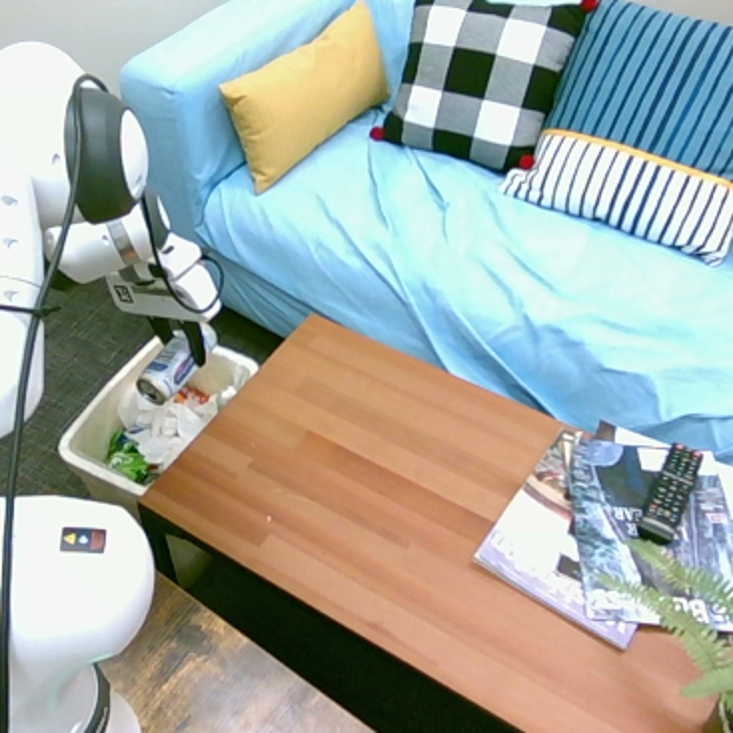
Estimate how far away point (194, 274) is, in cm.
110.9
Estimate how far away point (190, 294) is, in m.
1.104
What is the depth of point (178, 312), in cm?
115.5
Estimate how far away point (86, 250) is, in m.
0.985
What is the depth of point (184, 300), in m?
1.128
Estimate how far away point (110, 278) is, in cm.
120.4
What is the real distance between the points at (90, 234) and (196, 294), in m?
0.183
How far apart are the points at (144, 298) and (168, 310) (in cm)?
4.6
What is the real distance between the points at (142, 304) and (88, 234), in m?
0.229
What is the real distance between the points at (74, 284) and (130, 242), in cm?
9.2
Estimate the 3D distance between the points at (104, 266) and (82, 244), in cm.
4.1
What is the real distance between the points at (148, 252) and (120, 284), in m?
0.199
